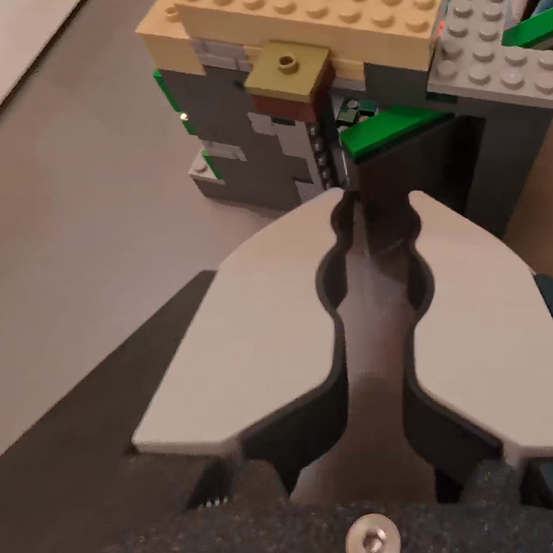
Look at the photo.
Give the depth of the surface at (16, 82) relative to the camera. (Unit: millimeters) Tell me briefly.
The distance from the camera to the surface at (16, 82) is 268 mm.

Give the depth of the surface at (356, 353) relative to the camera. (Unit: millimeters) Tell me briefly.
The distance from the camera to the surface at (356, 353) is 168 mm.

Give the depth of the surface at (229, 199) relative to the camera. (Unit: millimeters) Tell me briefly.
The distance from the camera to the surface at (229, 199) is 204 mm.

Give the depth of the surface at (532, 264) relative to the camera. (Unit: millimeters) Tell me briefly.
The distance from the camera to the surface at (532, 264) is 162 mm.

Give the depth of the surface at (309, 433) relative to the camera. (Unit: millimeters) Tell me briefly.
The distance from the camera to the surface at (309, 433) is 73 mm.

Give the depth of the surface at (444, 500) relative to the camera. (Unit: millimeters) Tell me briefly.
The distance from the camera to the surface at (444, 500) is 143 mm.

